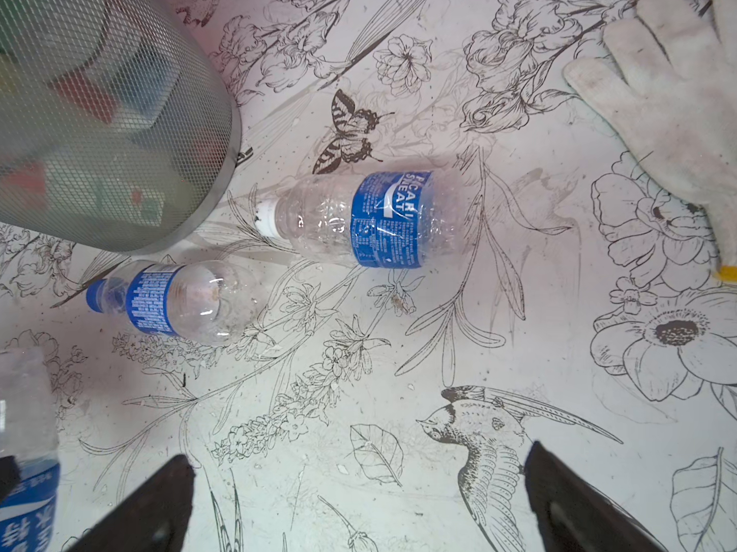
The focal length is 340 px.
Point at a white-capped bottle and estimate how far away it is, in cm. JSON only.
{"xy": [383, 219], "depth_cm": 22.4}
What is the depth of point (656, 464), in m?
0.20
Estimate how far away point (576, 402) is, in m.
0.22
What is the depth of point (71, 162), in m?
0.23
